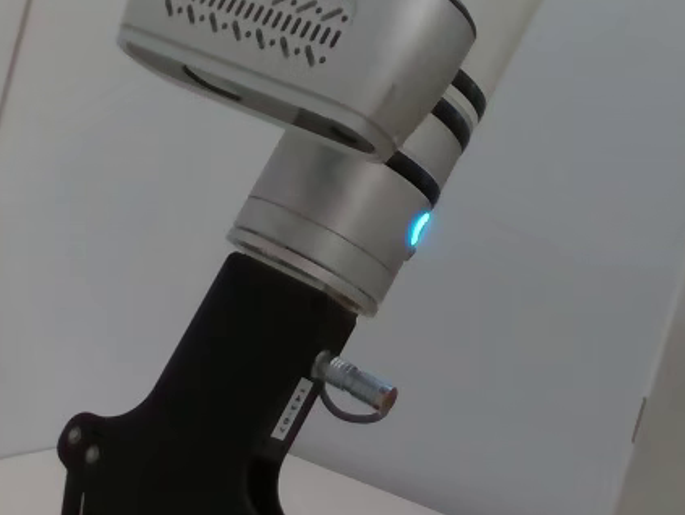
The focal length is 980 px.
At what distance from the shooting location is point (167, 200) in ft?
2.692

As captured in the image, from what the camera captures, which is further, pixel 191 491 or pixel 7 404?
pixel 7 404

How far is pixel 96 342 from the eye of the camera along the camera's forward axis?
790mm

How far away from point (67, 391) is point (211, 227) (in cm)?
20.5

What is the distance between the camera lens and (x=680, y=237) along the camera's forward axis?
2.925 feet

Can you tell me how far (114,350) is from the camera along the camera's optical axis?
0.818m

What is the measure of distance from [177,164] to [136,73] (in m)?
0.104

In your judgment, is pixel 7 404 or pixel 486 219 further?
pixel 486 219

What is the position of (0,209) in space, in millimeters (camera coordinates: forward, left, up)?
(645, 221, 31)

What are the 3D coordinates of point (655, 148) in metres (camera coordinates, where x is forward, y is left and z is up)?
(0.893, -0.282, 0.099)

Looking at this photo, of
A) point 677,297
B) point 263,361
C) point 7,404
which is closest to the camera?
point 263,361

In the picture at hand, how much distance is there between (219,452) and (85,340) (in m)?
0.499

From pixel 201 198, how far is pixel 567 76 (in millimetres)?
353

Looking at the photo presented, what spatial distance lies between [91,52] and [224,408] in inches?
17.28

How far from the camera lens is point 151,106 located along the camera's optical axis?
2.498 feet

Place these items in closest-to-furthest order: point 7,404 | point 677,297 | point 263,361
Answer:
1. point 263,361
2. point 7,404
3. point 677,297

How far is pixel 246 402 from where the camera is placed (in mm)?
303

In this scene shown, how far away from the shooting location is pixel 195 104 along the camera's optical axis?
81.6 centimetres

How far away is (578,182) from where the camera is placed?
35.82 inches

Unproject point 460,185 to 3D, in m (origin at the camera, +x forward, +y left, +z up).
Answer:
(0.940, -0.113, 0.069)

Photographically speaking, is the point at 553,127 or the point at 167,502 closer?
the point at 167,502

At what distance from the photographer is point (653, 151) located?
0.893m

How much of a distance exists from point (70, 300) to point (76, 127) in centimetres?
13.6
